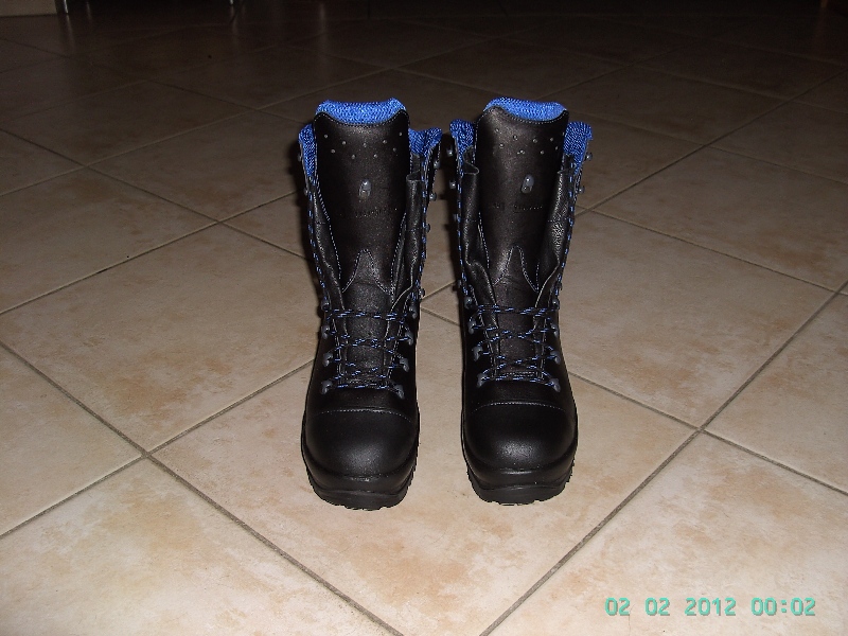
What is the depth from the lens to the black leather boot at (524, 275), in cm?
85.2
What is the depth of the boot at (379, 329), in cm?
87.6
